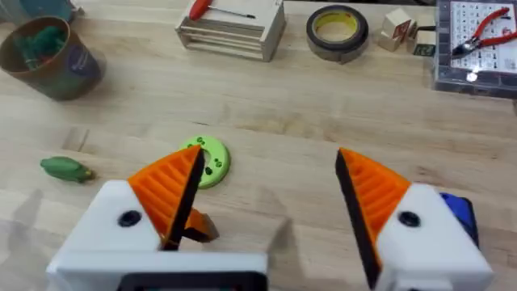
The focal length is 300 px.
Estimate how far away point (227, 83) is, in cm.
55.1
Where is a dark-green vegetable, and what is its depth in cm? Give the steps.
Location: (65, 167)
Endpoints: (41, 160), (93, 178)
Size in the image = sqrt((93 - 41)**2 + (178 - 160)**2) = 55 px
Real size ~ 8.8 cm
Distance from the camera = focal length * real size / size in the image = 300 * 8.8 / 55 = 48.0 cm
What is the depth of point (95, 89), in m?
0.593
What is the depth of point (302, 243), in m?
0.412
